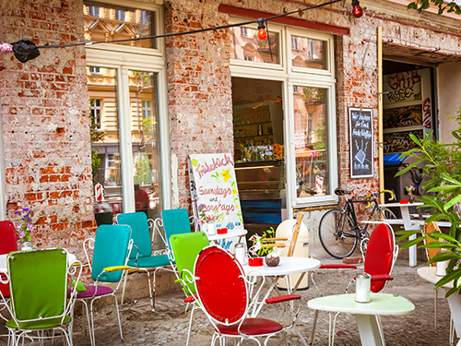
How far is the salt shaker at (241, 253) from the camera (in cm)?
390.8
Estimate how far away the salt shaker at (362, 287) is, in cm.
271.3
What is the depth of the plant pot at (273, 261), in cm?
370.3
